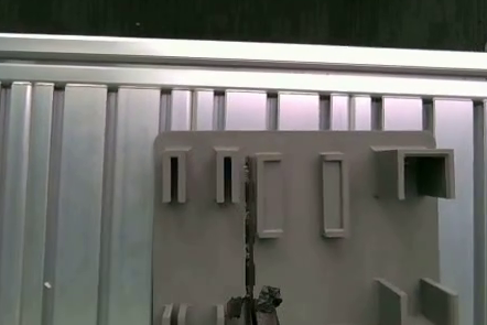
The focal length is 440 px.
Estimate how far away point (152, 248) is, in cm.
31.3
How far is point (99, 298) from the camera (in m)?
0.313
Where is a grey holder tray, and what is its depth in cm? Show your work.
Location: (347, 245)
Endpoints: (153, 250), (437, 250)
Apparent span = 437 − 153 = 284 px
Real span ≈ 20.5 cm
Depth = focal length × real span ÷ apparent span = 440 × 20.5 ÷ 284 = 31.8 cm
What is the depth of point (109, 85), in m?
0.321
